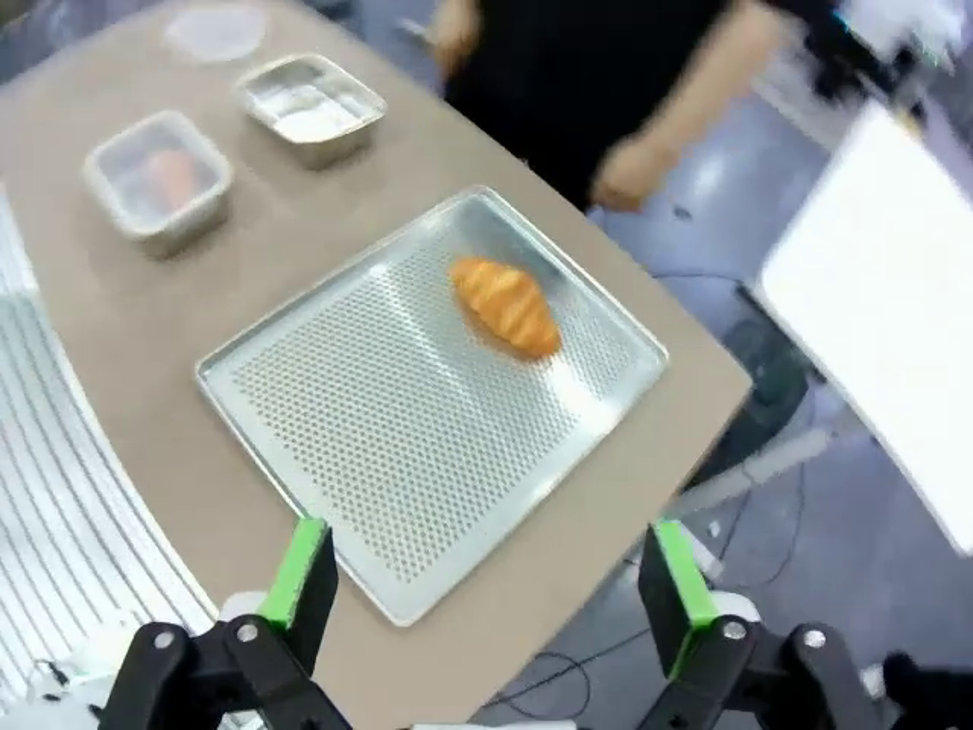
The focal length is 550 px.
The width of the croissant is 79 mm.
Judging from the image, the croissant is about 139 mm long.
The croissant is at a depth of 539 mm.
